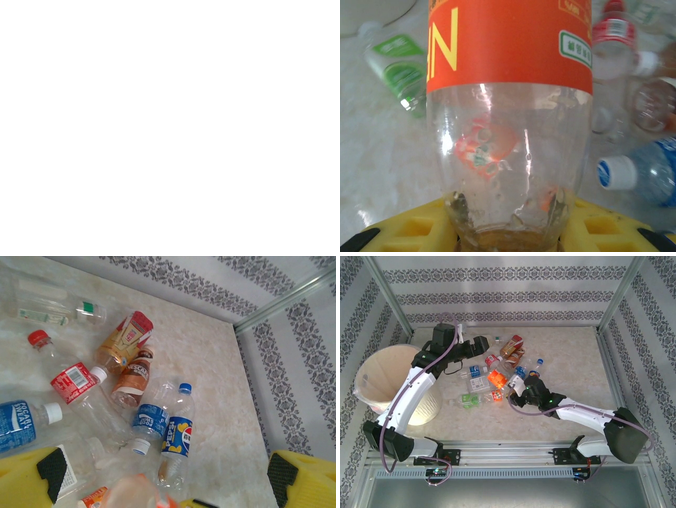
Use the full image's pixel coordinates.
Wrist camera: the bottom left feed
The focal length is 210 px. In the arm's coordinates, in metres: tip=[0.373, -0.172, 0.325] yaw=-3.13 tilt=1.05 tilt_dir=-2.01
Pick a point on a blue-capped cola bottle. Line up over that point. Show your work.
Blue-capped cola bottle: pixel (178, 437)
Where the gripper would land: (43, 471)
Error right in the picture ≈ 0.220 m
Error up in the picture ≈ 0.070 m
Picture right, in the arm's axes = (cos(yaw), sin(yaw)) = (cos(-3.13), sin(-3.13)) = (-1.000, -0.012)
Picture up, in the arm's axes = (-sin(yaw), cos(yaw)) = (0.012, -1.000)
Move = error right * picture right + error up * picture up = 0.220 * (-1.000, -0.012) + 0.070 * (0.012, -1.000) = (-0.219, -0.073) m
New position = tip + move = (0.373, -0.172) + (-0.219, -0.073) = (0.154, -0.245) m
Distance to move = sqrt((-0.219)^2 + (-0.073)^2) = 0.231 m
Lined up to begin with (within 0.02 m)? 0.231 >= 0.02, so no
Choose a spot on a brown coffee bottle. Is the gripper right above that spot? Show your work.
Brown coffee bottle: pixel (134, 380)
Where the gripper would land: (43, 471)
Error right in the picture ≈ 0.108 m
Error up in the picture ≈ 0.165 m
Picture right, in the arm's axes = (cos(yaw), sin(yaw)) = (cos(-3.13), sin(-3.13)) = (-1.000, -0.012)
Picture up, in the arm's axes = (-sin(yaw), cos(yaw)) = (0.012, -1.000)
Move = error right * picture right + error up * picture up = 0.108 * (-1.000, -0.012) + 0.165 * (0.012, -1.000) = (-0.106, -0.166) m
New position = tip + move = (0.373, -0.172) + (-0.106, -0.166) = (0.267, -0.338) m
Distance to move = sqrt((-0.106)^2 + (-0.166)^2) = 0.197 m
Lined up (within 0.02 m)? 0.197 >= 0.02, so no
